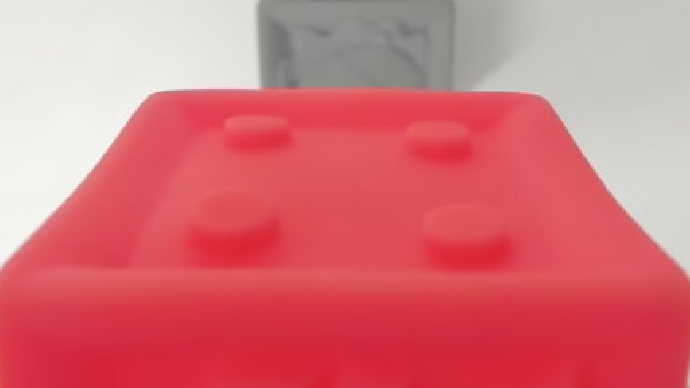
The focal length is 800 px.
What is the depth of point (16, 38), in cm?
27.5
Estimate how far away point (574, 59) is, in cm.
27.4
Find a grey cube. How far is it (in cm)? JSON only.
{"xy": [333, 31], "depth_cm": 21.9}
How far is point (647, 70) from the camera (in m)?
0.275
